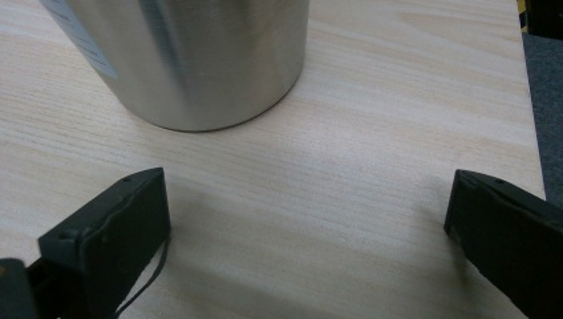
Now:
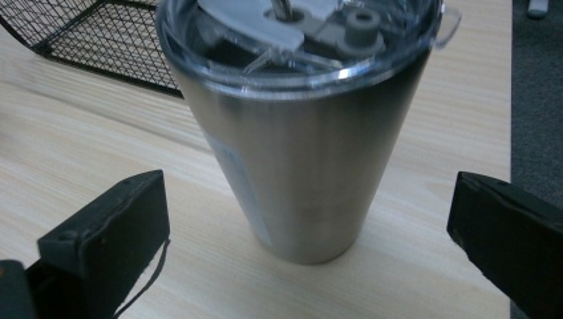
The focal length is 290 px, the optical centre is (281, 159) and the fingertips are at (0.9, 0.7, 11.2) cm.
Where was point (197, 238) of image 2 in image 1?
[10, 115]
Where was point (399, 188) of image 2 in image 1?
[357, 21]
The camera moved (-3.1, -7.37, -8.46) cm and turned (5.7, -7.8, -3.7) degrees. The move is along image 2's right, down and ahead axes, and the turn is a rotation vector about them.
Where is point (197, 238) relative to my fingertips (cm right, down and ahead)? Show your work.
In image 1: (10, 115)
Lens distortion: small
With the camera's turn undone = (10, 115) rotated by (-5.7, 7.8, 3.7) degrees = (81, 133)
Disparity in x = 81 − 197 = -116 px
Pixels from centre = 81 − 281 = -200 px
Depth = (focal length × move right − pixels from centre × move ahead) ÷ disparity = (290 × (-3.1) − (-200) × (-8.46)) ÷ (-116) = (-899 − 1692) ÷ (-116) = -2591 ÷ (-116) = 22.3 cm
Right of the camera = (x − centre x) × depth ÷ focal length = (197 − 281) × 22.3 ÷ 290 = -6.5 cm
Down from the camera = (y − centre y) × depth ÷ focal length = (238 − 159) × 22.3 ÷ 290 = 6.1 cm
Offset = (right, down, depth) − fingertips = (-6.5, 6.1, 22.3) − (0.9, 0.7, 11.2) = (-7.4, 5.4, 11.1) cm
Would closing now pinch that exact spot? no
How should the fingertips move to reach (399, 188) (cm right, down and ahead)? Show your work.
In image 1: (357, 21)
Lens distortion: small
With the camera's turn undone = (357, 21) rotated by (-5.7, 7.8, 3.7) degrees = (405, 56)
Disparity in y = 56 − 188 = -132 px
Pixels from centre = 56 − 159 = -103 px
Depth = (focal length × move down − pixels from centre × move ahead) ÷ disparity = (290 × (-7.37) − (-103) × (-8.46)) ÷ (-132) = (-2137.3 − 871.38) ÷ (-132) = -3008.68 ÷ (-132) = 22.8 cm
Right of the camera = (x − centre x) × depth ÷ focal length = (399 − 281) × 22.8 ÷ 290 = 9.3 cm
Down from the camera = (y − centre y) × depth ÷ focal length = (188 − 159) × 22.8 ÷ 290 = 2.3 cm
Offset = (right, down, depth) − fingertips = (9.3, 2.3, 22.8) − (0.9, 0.7, 11.2) = (8.4, 1.6, 11.6) cm
Would closing now pinch that exact spot? no
